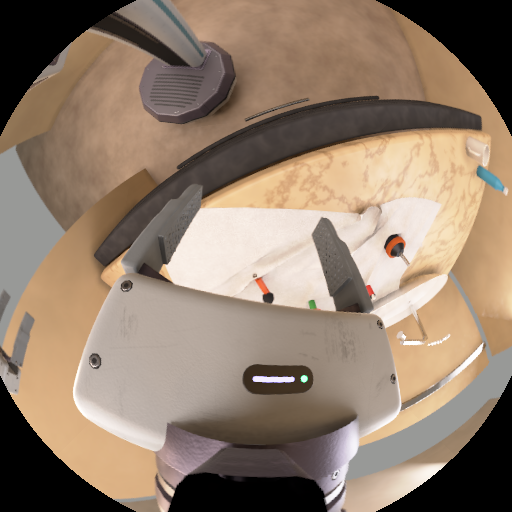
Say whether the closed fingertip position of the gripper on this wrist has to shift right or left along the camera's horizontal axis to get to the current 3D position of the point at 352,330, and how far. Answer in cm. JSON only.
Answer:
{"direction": "right", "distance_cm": 2.9}

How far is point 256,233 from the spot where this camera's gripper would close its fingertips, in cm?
26.9

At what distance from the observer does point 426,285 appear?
715mm

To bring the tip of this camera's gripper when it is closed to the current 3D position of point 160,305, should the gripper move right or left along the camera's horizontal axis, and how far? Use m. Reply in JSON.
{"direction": "left", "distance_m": 0.031}

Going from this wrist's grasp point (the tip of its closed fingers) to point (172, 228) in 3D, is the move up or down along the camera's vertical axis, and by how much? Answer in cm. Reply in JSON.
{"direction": "down", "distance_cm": 2.4}

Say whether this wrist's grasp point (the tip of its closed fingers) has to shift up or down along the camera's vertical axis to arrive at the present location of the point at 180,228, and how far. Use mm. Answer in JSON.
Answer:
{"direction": "down", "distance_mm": 21}

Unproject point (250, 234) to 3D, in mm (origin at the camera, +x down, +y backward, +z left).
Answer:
(-52, -411, 13)

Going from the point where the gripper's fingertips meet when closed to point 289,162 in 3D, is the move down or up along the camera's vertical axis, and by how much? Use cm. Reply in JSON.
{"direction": "up", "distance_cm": 15.6}

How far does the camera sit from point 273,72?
591 mm

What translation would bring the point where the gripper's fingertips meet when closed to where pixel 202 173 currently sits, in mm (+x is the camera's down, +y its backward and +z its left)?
(-154, -212, 130)

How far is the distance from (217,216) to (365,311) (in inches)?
13.75

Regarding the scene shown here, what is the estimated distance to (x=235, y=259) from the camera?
0.466 m

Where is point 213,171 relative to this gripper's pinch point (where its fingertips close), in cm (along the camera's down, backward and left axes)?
(-15.7, -21.1, 10.3)

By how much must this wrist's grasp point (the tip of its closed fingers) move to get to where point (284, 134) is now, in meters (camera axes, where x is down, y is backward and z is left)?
(-0.224, -0.159, -0.057)

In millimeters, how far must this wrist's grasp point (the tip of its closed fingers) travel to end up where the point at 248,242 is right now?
288

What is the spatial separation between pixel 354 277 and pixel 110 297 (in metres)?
0.116

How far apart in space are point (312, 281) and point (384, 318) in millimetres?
891

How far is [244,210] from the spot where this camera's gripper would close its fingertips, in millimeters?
233

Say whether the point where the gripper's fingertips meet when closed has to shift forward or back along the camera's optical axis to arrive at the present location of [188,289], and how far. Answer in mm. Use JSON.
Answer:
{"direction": "back", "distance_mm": 93}

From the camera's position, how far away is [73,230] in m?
0.414
